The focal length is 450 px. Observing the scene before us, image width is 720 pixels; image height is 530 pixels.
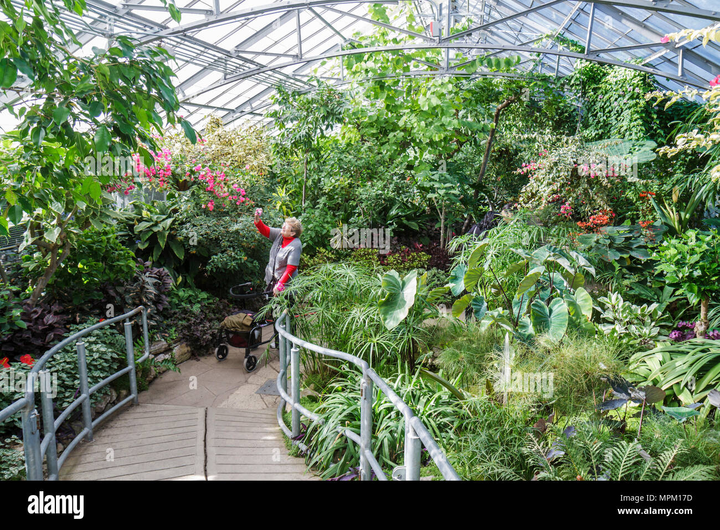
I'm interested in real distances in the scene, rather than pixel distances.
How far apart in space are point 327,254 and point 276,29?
4.10 m

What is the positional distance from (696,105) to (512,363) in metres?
6.08

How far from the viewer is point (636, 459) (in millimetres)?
2133

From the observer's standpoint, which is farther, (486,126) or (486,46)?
(486,126)

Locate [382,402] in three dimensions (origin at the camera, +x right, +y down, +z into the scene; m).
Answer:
(0.14, 0.87, 2.86)

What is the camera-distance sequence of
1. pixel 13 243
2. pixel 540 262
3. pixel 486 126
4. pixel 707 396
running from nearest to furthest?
pixel 707 396, pixel 540 262, pixel 13 243, pixel 486 126

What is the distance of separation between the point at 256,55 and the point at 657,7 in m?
5.62

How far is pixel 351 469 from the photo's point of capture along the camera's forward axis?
2.51 metres

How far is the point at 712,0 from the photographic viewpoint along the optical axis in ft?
13.6

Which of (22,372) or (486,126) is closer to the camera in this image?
(22,372)

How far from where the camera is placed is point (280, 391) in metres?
3.13

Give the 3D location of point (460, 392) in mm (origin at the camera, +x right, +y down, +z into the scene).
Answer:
(658, 836, 2979)

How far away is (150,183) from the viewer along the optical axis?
588 centimetres

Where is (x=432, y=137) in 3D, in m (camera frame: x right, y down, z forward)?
(1.04, -1.82, 6.52)

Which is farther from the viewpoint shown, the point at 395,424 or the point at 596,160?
the point at 596,160

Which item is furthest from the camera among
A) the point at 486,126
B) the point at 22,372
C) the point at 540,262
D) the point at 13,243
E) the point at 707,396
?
the point at 486,126

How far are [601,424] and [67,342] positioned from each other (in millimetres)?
3059

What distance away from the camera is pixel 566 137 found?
21.8 feet

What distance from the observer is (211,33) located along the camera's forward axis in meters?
6.95

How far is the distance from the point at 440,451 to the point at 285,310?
2.34 meters

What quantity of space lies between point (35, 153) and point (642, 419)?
11.9 ft

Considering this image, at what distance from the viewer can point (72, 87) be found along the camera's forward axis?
211 centimetres

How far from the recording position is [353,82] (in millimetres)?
7289
